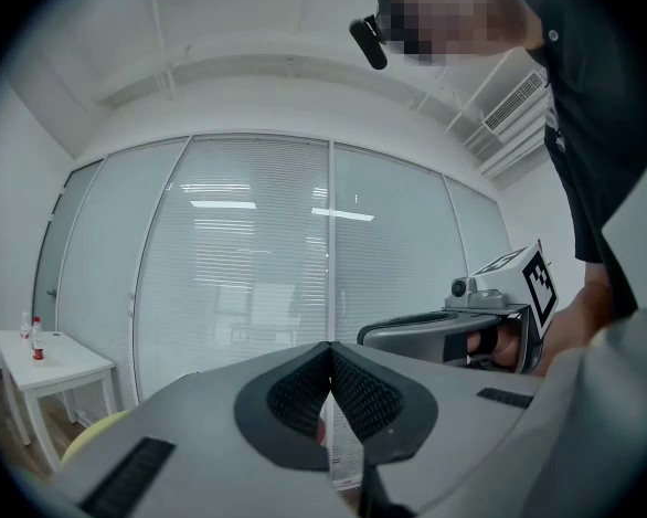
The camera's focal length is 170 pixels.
- the spot at (292, 287) depth from viewpoint: 825mm
- the spot at (465, 256)-the spot at (462, 179) closer to camera: the spot at (465, 256)
- depth at the spot at (373, 246): 964mm
- distance from camera to the spot at (364, 207): 1028mm
- farther object (the spot at (447, 233) | the spot at (180, 268)): the spot at (447, 233)
